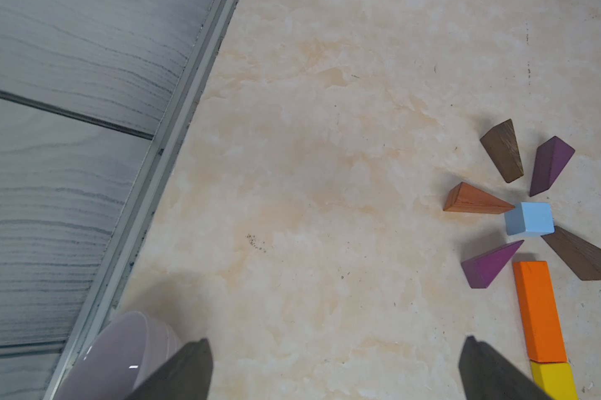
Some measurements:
- Estimate the left/right move needed to align the gripper with the pale lilac bowl seen at (117,360).
- Left 7.4 inches.
- Distance the end effector must still advance to draw level with the pale lilac bowl seen at (117,360)?
- 3.8 inches.
- Along the approach axis only, how far from the fingertips to the light-blue cube seen at (530,217)?
- 7.1 inches.
- Which direction and how far sideways to align the fingertips with the light-blue cube seen at (530,217)?
- Right 8.0 inches.
